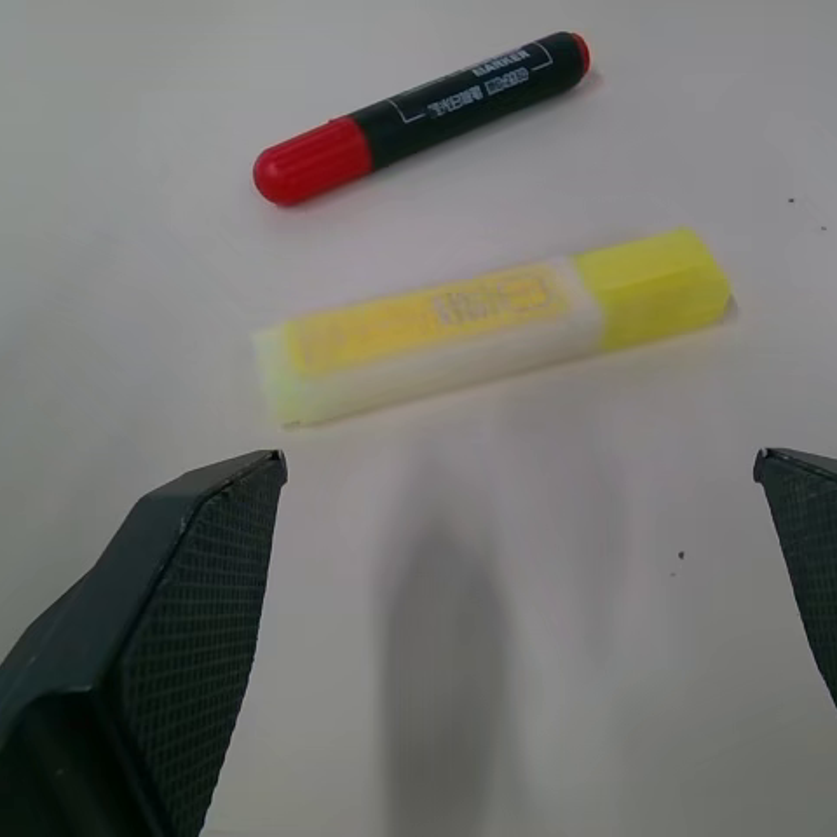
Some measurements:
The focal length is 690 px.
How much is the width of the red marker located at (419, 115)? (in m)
0.016 m
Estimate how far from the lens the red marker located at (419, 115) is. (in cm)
19.2 cm
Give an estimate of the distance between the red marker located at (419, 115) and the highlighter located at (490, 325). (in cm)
7.7 cm
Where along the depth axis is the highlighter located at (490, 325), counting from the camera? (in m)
0.153 m
